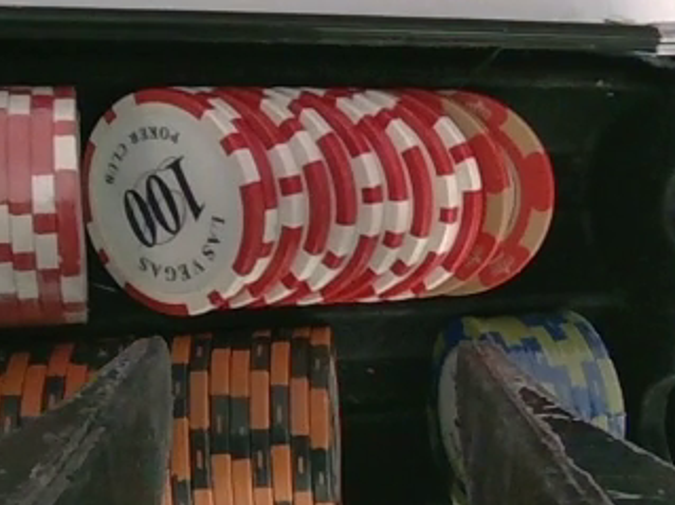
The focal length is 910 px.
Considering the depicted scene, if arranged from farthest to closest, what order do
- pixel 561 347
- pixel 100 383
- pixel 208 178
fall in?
pixel 561 347 > pixel 208 178 > pixel 100 383

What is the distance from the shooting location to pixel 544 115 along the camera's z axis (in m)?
0.176

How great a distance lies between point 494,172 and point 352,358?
0.048m

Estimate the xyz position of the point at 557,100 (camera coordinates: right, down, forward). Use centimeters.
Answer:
(4.2, -2.9, 17.5)

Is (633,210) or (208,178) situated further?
(633,210)

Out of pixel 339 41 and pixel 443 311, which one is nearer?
pixel 339 41

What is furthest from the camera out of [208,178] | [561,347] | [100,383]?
[561,347]

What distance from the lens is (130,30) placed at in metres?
0.144

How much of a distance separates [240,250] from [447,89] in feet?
0.166

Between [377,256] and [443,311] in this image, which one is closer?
[377,256]

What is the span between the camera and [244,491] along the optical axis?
0.502ft

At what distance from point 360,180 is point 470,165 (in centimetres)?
2.0

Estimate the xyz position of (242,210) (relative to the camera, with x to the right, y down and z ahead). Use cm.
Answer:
(-1.6, -0.7, 14.9)

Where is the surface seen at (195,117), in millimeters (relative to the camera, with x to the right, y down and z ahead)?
(-23, -22, 149)

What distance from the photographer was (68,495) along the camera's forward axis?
0.087 metres

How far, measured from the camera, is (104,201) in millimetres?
165

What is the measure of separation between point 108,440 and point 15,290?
44 mm

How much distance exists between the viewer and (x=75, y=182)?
0.135 meters

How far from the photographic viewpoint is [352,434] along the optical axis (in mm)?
186

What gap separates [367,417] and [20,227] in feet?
0.278

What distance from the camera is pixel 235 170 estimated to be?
14.8 cm

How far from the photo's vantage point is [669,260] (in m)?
0.175

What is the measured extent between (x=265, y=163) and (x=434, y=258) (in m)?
0.035
